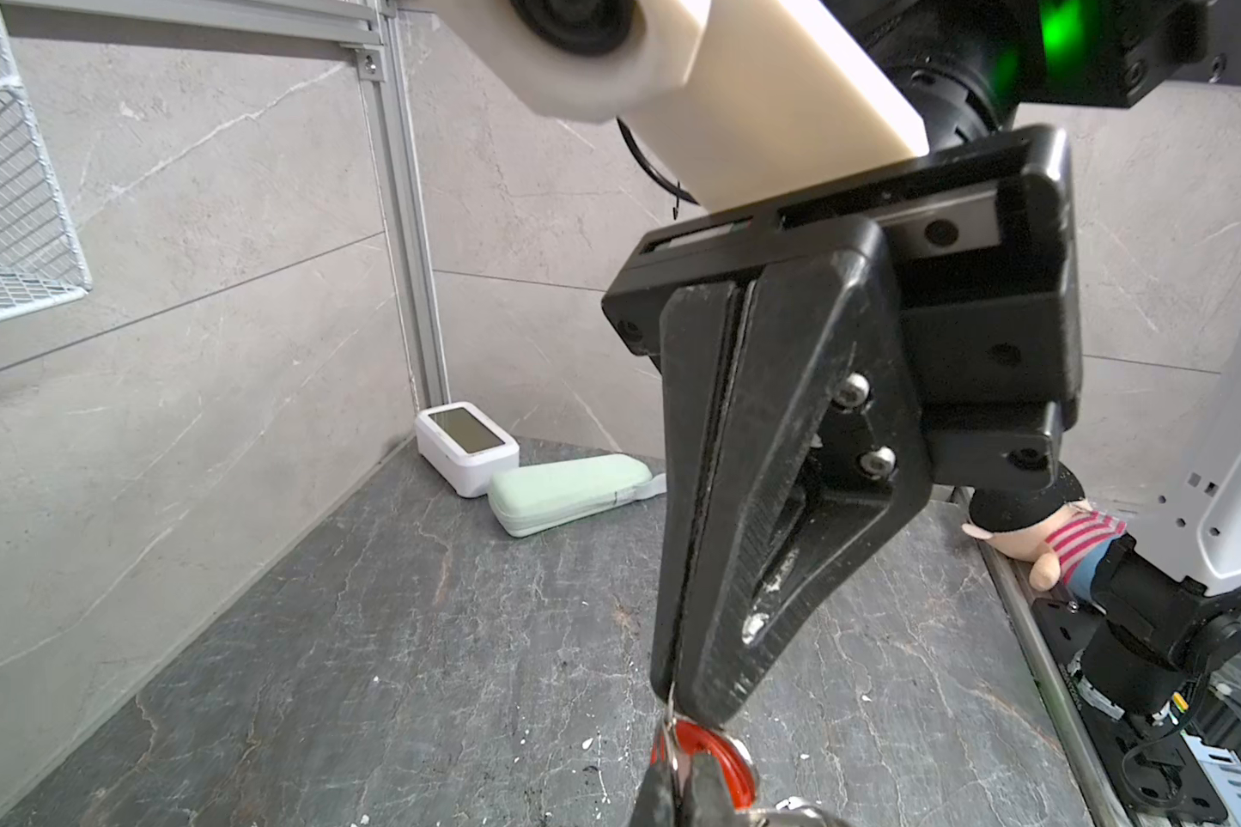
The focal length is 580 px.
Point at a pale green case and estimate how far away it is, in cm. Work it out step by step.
Position in the image: (550, 493)
Endpoints: (492, 510), (645, 466)
Apparent size = √((645 − 492)² + (510 − 466)²) = 159 px
Real size ≈ 17.3 cm
Depth = focal length × real size ÷ apparent size = 580 × 17.3 ÷ 159 = 63.1 cm
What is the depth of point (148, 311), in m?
0.43
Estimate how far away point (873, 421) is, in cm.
11.6
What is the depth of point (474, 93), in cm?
63.0
